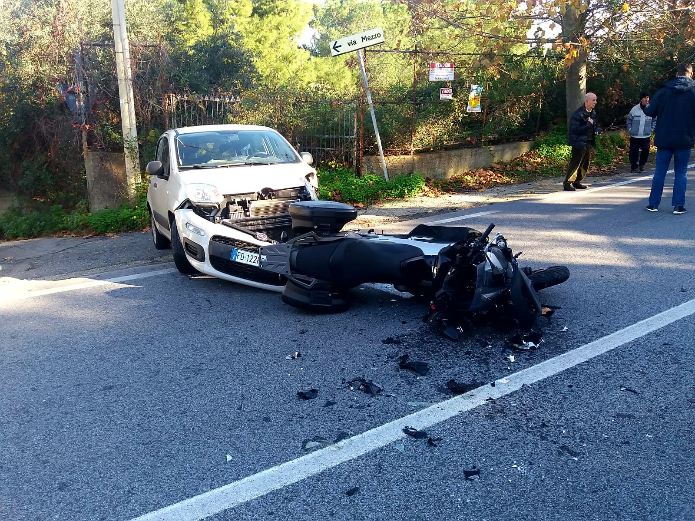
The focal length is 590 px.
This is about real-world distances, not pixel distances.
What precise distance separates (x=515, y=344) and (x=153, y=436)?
2658mm

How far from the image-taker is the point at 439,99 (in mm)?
13820

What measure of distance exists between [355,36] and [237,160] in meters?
4.93

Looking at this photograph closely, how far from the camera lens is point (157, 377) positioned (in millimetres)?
4273

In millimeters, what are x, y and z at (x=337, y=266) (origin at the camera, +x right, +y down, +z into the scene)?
(-89, 51, 5184)

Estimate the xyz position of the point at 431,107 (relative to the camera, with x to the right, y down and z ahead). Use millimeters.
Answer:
(1911, -3499, 13562)

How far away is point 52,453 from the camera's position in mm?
3350

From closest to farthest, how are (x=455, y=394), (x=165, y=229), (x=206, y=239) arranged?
(x=455, y=394) < (x=206, y=239) < (x=165, y=229)

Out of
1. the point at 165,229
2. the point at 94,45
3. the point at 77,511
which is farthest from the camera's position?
the point at 94,45

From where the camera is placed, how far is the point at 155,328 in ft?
17.2

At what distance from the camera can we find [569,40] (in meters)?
13.7

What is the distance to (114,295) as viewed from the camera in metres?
6.30

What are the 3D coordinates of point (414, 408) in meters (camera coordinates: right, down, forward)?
(0.42, 0.92, 3.69)

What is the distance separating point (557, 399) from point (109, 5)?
14.8 metres

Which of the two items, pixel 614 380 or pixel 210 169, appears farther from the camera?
pixel 210 169

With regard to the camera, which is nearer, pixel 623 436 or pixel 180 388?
pixel 623 436

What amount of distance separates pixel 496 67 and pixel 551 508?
493 inches

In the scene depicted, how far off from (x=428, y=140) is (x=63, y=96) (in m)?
7.79

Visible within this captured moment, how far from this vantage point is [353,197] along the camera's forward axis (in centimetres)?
1126

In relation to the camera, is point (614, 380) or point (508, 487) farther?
point (614, 380)

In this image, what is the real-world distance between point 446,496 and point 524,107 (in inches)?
561

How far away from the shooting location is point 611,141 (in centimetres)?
1670

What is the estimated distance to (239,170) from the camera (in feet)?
22.4
